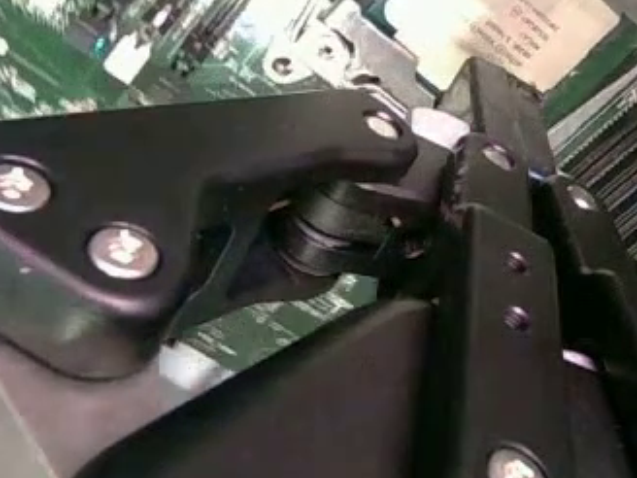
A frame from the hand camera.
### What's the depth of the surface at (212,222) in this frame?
~9.2 cm

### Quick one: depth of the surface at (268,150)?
~9.6 cm

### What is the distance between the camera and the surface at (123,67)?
~17.7 cm

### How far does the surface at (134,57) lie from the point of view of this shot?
~17.5 cm

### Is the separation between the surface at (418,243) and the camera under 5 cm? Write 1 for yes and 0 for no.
0

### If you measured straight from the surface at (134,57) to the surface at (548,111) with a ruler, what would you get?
~9.9 cm

